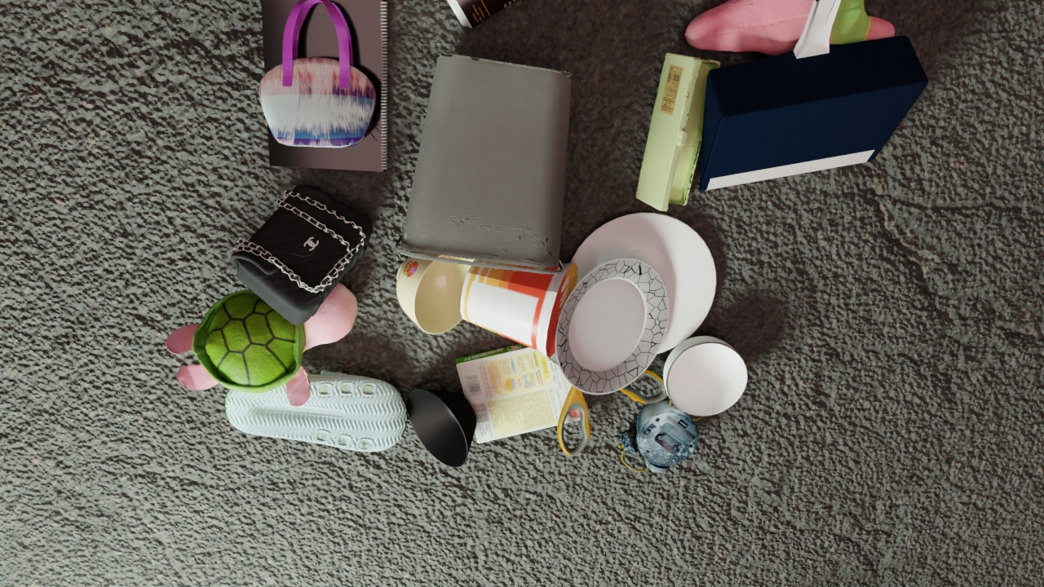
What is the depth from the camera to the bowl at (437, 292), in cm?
98.0
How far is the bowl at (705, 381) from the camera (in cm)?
105.0
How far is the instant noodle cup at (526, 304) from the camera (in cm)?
96.8
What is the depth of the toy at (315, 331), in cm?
96.6
